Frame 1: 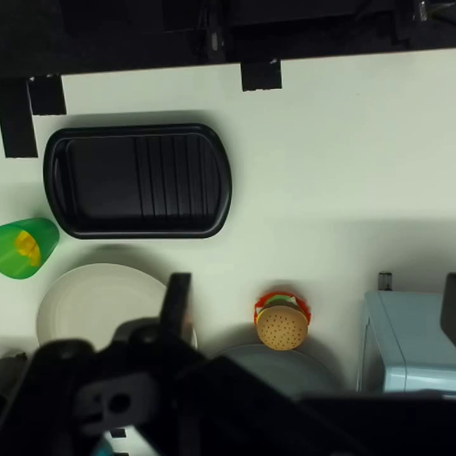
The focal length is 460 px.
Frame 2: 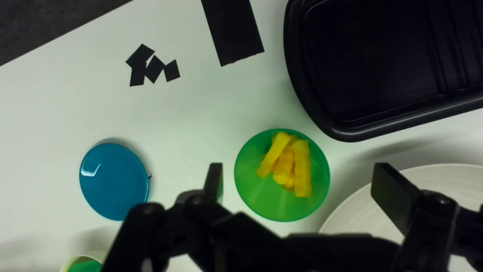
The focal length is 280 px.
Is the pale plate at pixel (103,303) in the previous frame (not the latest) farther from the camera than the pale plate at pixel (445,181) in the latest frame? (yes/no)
yes
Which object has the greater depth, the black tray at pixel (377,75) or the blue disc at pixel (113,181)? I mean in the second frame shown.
the blue disc
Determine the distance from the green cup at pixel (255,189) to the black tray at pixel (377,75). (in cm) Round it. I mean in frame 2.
16 centimeters
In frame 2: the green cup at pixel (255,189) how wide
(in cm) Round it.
8 centimeters
